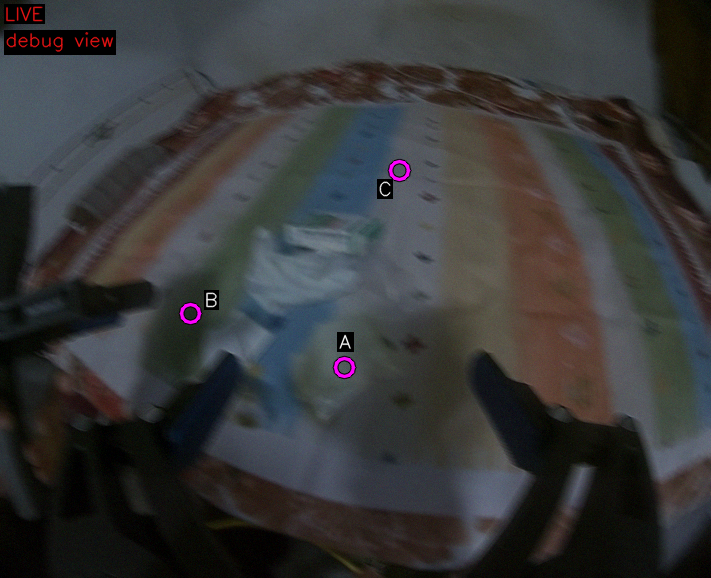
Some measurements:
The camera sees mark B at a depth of 318 mm.
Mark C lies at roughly 461 mm from the camera.
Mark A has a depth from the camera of 215 mm.
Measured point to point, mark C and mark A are 372 mm apart.
